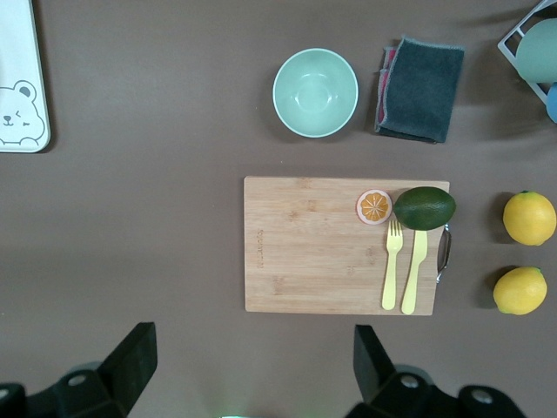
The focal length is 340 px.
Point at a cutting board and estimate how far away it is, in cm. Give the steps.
Position in the image: (316, 260)
Opposite edges: (344, 314), (346, 179)
Apparent size = sqrt((346 - 344)**2 + (314 - 179)**2) = 135 px
True size ~ 23.8 cm
Distance = focal length * true size / apparent size = 340 * 23.8 / 135 = 59.9 cm
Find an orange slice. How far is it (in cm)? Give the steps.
Position in the image: (374, 206)
Opposite edges: (374, 190), (374, 224)
Apparent size = 224 - 190 = 34 px
True size ~ 5.5 cm
Distance = focal length * true size / apparent size = 340 * 5.5 / 34 = 55.0 cm
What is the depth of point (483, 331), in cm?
60.2
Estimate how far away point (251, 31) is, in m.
0.505
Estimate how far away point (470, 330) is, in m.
0.602
